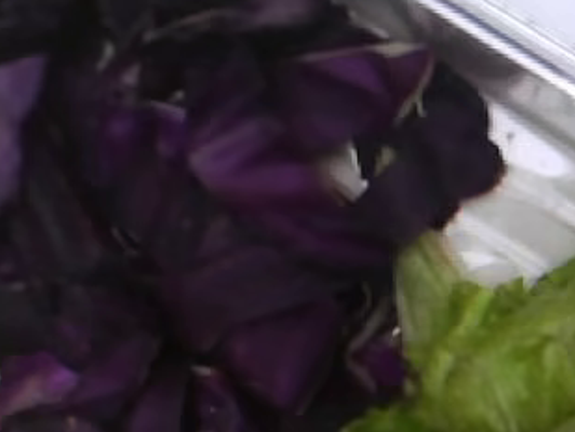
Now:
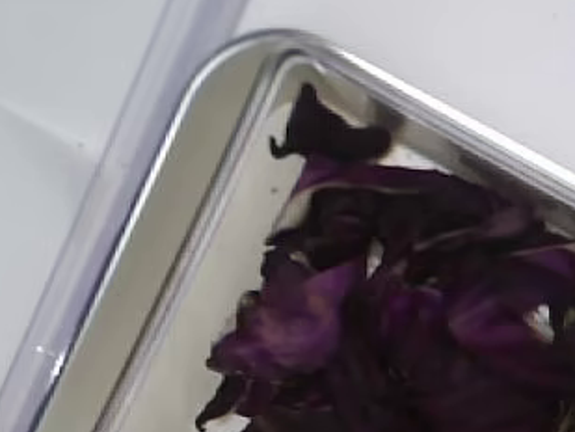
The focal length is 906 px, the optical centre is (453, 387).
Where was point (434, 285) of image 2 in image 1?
[179, 102]
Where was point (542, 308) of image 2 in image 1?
[349, 147]
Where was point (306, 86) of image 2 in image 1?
out of view
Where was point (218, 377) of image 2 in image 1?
out of view
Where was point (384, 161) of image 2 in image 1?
out of view
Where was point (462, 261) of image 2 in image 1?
[217, 63]
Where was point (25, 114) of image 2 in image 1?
out of view
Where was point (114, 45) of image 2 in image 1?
out of view
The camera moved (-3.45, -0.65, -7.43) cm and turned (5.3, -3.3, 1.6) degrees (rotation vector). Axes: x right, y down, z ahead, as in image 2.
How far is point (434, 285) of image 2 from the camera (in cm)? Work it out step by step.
Same point in image 1: (179, 102)
Lens distortion: small
Corrected for the turn = (179, 102) rotated by (-5.3, 3.3, -1.6) degrees = (234, 202)
Shift in x = 234 - 434 = -200 px
Pixels from centre = 234 - 453 = -219 px
Depth = (focal length * move right - pixels from centre * move ahead) / shift = (906 * (-3.45) - (-219) * (-7.43)) / (-200) = (-3125.7 - 1627.17) / (-200) = -4752.87 / (-200) = 23.8 cm
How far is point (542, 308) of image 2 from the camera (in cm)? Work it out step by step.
Same point in image 1: (349, 147)
Lens distortion: small
Corrected for the turn = (349, 147) rotated by (-5.3, 3.3, -1.6) degrees = (398, 238)
Shift in x = 398 - 542 = -144 px
Pixels from centre = 398 - 453 = -55 px
Depth = (focal length * move right - pixels from centre * move ahead) / shift = (906 * (-3.45) - (-55) * (-7.43)) / (-144) = (-3125.7 - 408.65) / (-144) = -3534.35 / (-144) = 24.5 cm
